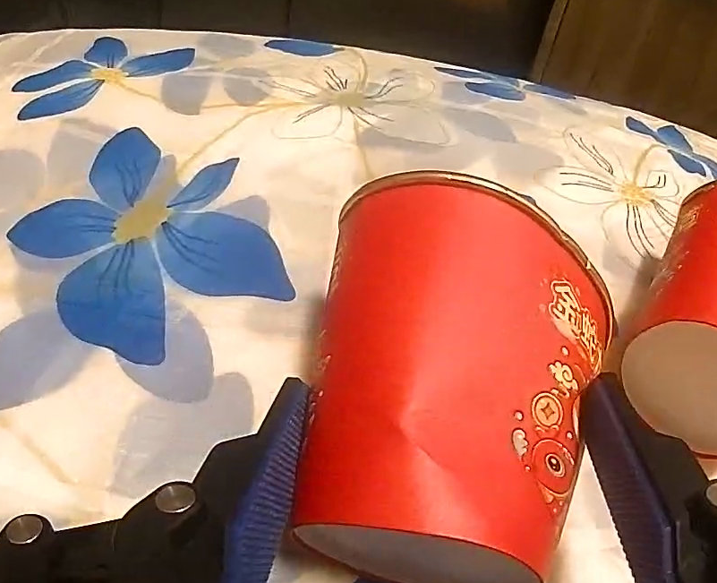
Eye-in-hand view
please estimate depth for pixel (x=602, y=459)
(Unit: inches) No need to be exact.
Roughly 4 inches from the viewpoint.
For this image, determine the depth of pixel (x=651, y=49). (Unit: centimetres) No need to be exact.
68 centimetres, roughly.
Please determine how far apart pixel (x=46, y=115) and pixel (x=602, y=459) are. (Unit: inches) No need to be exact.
I'd say 10 inches.
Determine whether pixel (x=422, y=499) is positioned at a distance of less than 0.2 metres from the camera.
yes
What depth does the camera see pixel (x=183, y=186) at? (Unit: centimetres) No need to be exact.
That's 20 centimetres.
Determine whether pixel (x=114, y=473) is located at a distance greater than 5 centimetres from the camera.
yes
